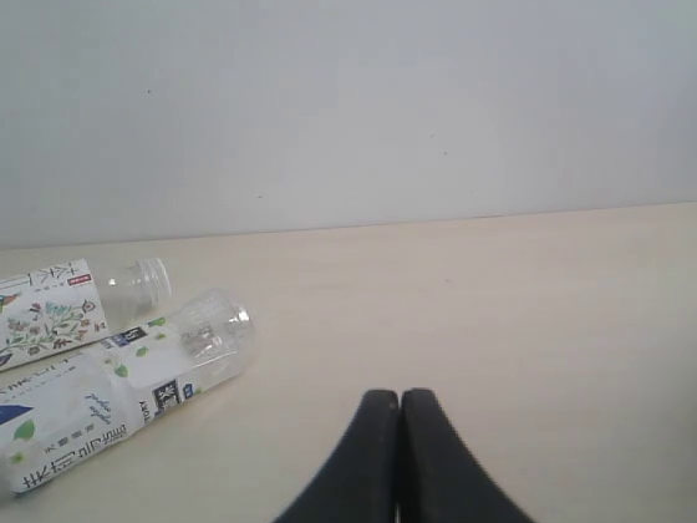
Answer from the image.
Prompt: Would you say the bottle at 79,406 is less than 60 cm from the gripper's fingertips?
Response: Yes

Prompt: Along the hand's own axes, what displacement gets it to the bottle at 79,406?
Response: Left by 17.8 cm, then down by 12.6 cm, then forward by 20.3 cm

